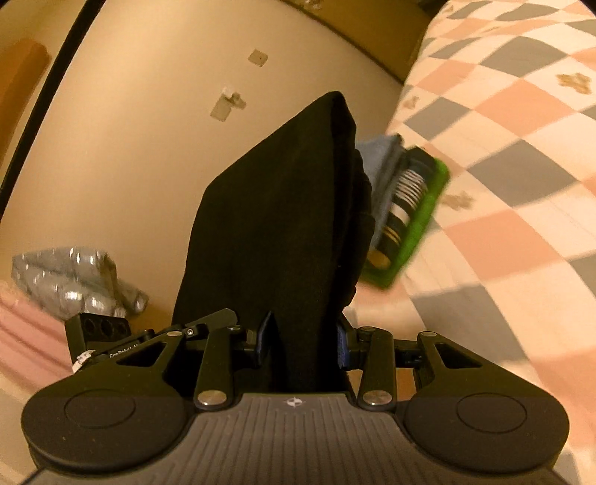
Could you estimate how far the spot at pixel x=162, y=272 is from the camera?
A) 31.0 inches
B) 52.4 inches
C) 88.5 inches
B) 52.4 inches
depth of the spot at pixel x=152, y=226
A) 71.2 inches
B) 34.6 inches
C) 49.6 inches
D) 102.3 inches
C) 49.6 inches
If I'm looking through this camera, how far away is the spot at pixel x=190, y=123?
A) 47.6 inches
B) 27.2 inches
A) 47.6 inches
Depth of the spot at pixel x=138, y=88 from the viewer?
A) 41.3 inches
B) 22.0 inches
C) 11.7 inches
A) 41.3 inches
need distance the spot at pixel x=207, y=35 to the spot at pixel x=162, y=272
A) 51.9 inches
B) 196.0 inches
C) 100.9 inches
A) 51.9 inches
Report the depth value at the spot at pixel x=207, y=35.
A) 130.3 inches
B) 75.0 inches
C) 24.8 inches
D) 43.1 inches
D) 43.1 inches
